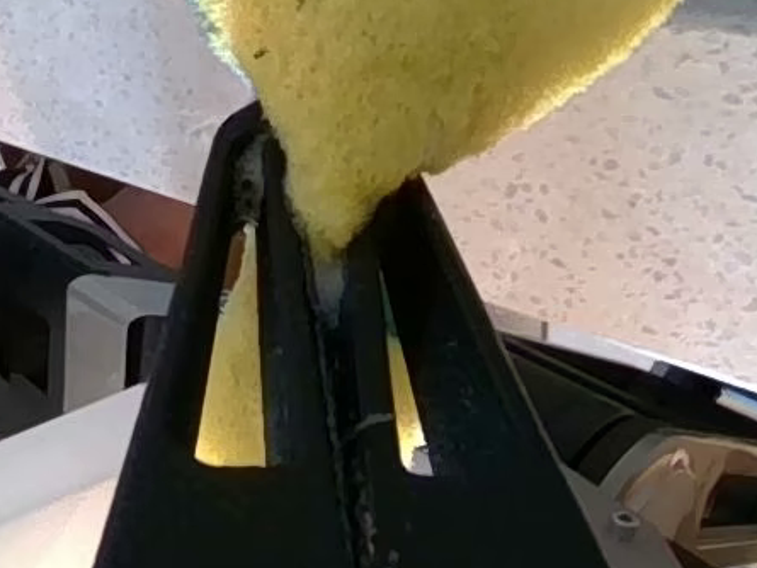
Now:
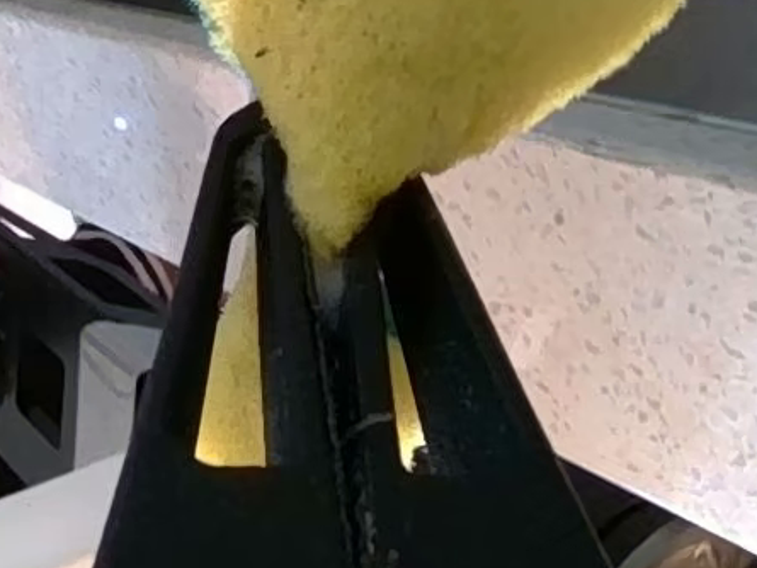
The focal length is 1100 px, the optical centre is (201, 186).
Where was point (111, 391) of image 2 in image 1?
[100, 340]
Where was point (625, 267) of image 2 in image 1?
[642, 129]
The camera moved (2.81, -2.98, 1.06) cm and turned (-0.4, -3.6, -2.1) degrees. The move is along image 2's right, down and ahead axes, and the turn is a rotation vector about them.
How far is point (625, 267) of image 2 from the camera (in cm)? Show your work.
In image 1: (642, 129)
Lens distortion: small
Without the rotation = (642, 129) rotated by (0.4, 3.6, 2.1) degrees = (727, 138)
Shift in y = 138 - 267 = -129 px
Pixels from centre = 138 - 186 = -48 px
Depth = (focal length * move down - pixels from centre * move ahead) / shift = (1100 * (-2.98) - (-48) * 1.06) / (-129) = (-3278 - (-50.88)) / (-129) = -3227.12 / (-129) = 25.0 cm
